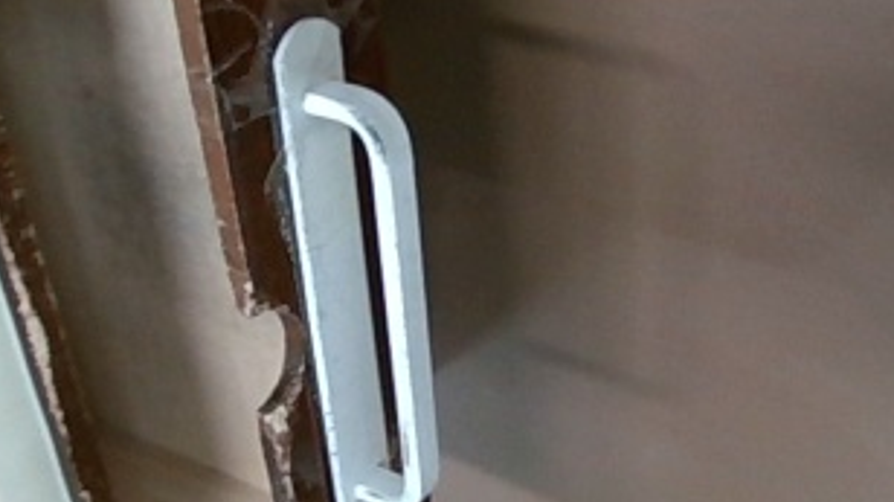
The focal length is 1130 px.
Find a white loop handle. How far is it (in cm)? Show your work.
Pixel: (361, 285)
Edges: (301, 283), (422, 269)
Apparent span = √((422 − 301)² + (283 − 269)²) = 122 px
Physical span ≈ 4.2 cm
Depth = focal length × physical span / apparent span = 1130 × 4.2 / 122 = 38.9 cm
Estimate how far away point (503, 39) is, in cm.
50.5
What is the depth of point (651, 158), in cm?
49.1
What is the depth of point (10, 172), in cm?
38.6
